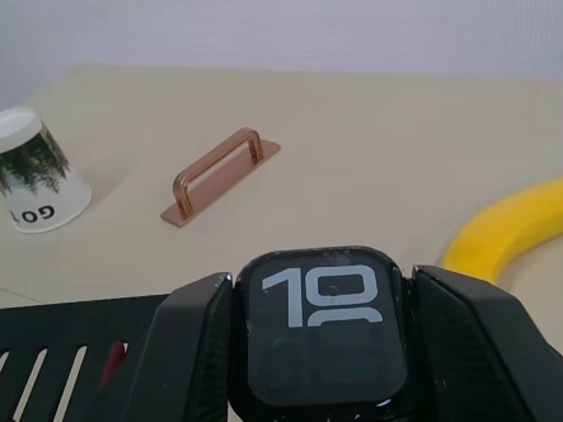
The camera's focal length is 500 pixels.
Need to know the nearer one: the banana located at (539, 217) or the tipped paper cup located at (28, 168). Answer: the banana
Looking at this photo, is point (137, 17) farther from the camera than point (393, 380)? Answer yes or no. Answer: yes
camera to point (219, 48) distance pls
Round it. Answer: 33 inches
